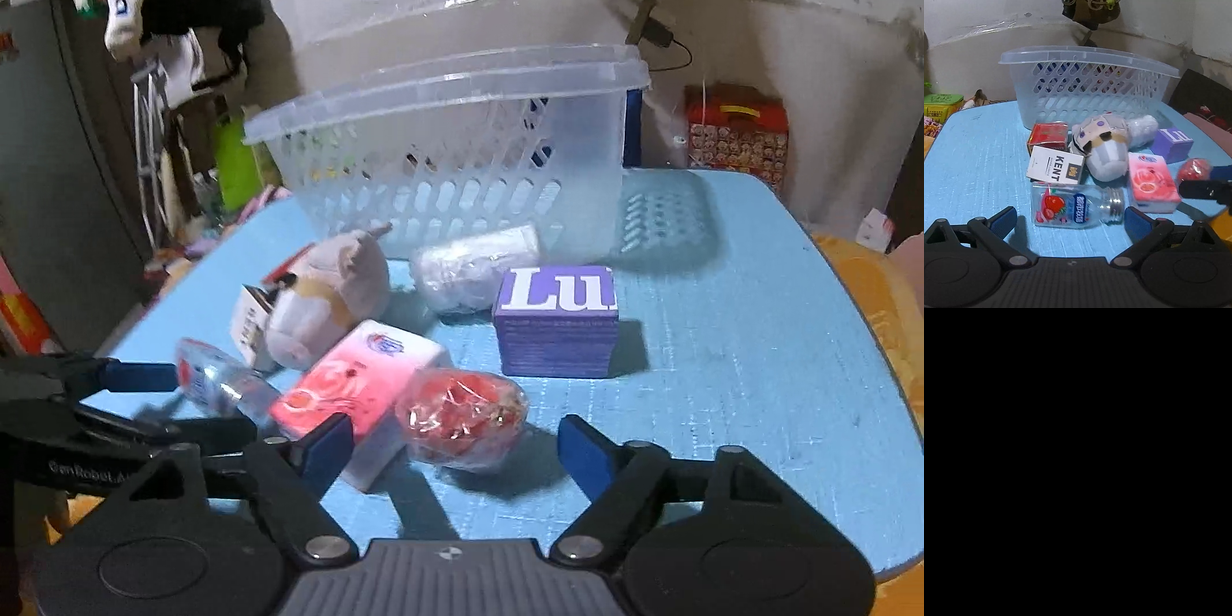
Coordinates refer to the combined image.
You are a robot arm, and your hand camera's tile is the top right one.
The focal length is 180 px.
the pink tissue pack at (1150,182) depth (from camera) ... 17 cm
the red pack at (1048,137) depth (from camera) ... 22 cm
the strawberry-label bottle at (1075,206) depth (from camera) ... 14 cm
the blue table at (975,166) depth (from camera) ... 21 cm
the plush toy at (1106,151) depth (from camera) ... 17 cm
the green tin at (941,101) depth (from camera) ... 73 cm
camera range to the white KENT pack at (1056,168) ... 18 cm
estimated depth of pixel (1164,123) ... 35 cm
